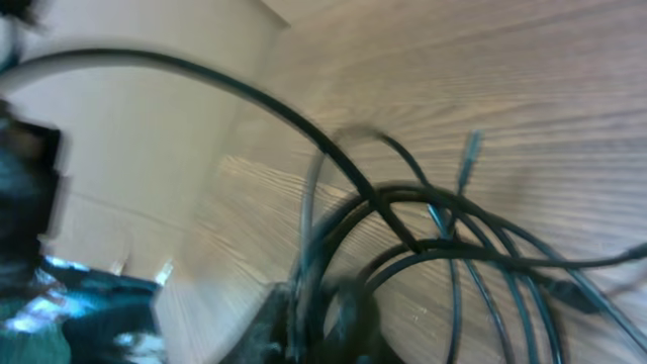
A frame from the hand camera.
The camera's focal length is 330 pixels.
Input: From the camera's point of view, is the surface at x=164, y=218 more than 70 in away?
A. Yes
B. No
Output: B. No
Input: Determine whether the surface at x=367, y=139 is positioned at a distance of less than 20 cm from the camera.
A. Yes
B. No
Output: B. No
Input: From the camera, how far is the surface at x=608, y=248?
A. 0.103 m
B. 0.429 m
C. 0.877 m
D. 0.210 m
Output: D. 0.210 m
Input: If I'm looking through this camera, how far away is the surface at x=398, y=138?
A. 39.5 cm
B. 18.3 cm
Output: A. 39.5 cm
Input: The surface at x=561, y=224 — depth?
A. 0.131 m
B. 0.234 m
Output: B. 0.234 m
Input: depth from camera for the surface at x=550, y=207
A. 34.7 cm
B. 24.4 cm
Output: B. 24.4 cm
